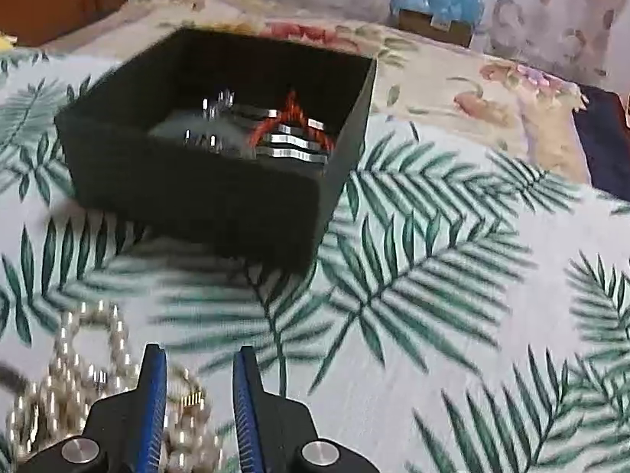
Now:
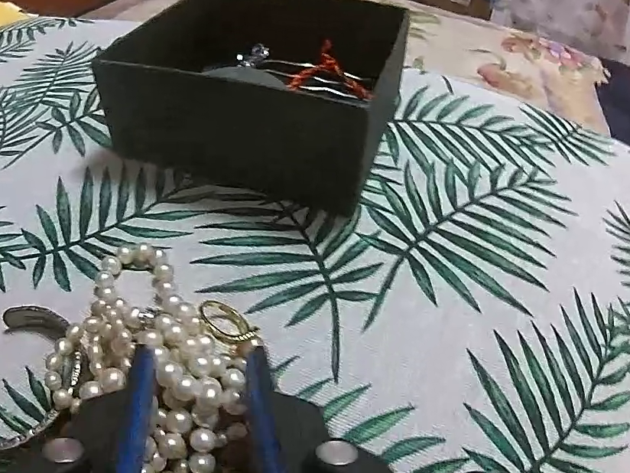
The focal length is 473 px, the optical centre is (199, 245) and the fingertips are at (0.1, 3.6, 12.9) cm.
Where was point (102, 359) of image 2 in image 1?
[59, 418]
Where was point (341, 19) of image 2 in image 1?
[307, 70]
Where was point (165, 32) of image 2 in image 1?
[130, 82]
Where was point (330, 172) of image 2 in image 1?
[285, 232]
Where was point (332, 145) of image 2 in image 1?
[285, 210]
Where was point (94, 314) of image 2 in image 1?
[52, 372]
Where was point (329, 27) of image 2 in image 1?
[294, 77]
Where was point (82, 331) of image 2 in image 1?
[41, 388]
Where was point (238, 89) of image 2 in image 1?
[194, 155]
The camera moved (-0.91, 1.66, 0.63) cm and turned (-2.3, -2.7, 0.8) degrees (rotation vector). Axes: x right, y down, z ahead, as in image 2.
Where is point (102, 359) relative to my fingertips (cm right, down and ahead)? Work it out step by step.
In image 1: (59, 418)
Lens distortion: too large to triangulate
Estimated depth ≈ 14.4 cm
Right of the camera ≈ -3.1 cm
Down from the camera ≈ 3.6 cm
From the fingertips = (right, down, depth) − fingertips = (-3.1, 3.6, 14.4) − (0.1, 3.6, 12.9) = (-3.2, 0.0, 1.5) cm
Would the fingertips close on that exact spot? maybe
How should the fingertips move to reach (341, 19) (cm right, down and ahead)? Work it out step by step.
In image 1: (307, 70)
Lens distortion: too large to triangulate
Estimated depth ≈ 24.5 cm
Right of the camera ≈ 8.3 cm
Down from the camera ≈ -13.2 cm
From the fingertips = (right, down, depth) − fingertips = (8.3, -13.2, 24.5) − (0.1, 3.6, 12.9) = (8.2, -16.8, 11.6) cm
Would the fingertips close on that exact spot? no
